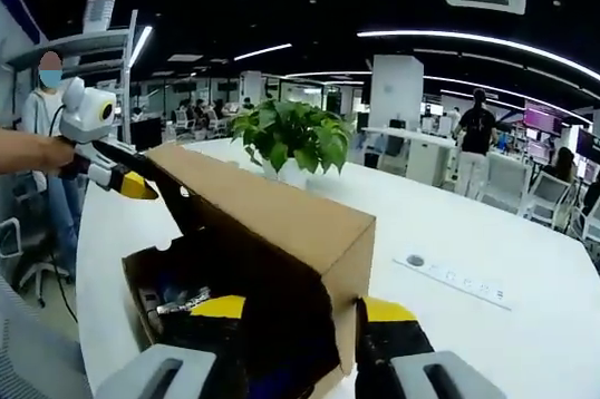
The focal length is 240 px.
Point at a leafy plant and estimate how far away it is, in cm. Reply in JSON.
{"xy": [283, 129], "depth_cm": 63.0}
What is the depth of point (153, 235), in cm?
47.1
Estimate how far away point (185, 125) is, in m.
5.066
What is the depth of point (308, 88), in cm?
549.1
